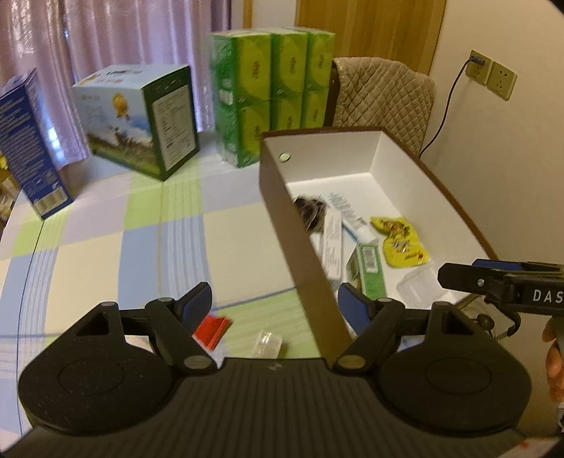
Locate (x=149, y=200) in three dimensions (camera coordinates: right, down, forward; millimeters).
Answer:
(-237, -43, 454)

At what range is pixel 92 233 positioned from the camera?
0.39 m

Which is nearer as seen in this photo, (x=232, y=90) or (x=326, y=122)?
(x=232, y=90)

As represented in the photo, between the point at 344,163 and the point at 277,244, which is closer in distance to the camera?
the point at 277,244

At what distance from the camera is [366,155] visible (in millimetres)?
499

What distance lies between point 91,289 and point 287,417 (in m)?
0.41

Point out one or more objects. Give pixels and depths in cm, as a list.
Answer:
- quilted chair [384, 94]: 63.5 cm
- red packet [211, 329]: 29.8 cm

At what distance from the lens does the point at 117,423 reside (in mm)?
34

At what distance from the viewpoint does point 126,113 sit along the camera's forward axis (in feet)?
1.27

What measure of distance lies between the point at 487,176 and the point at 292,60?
2.151ft

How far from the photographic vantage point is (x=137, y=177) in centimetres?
49.6

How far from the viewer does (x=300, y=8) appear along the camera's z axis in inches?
17.63

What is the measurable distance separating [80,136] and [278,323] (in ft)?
5.10

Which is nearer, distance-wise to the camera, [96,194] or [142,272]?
[142,272]

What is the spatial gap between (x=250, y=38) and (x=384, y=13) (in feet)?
1.46

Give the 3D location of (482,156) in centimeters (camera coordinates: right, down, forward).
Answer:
(62.6, -20.3, 59.8)

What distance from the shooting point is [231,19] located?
1.00m

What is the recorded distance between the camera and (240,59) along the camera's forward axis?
1.195 ft
